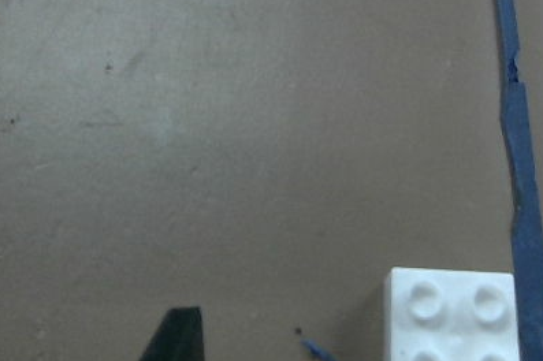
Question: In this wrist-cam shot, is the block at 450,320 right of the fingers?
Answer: Yes.

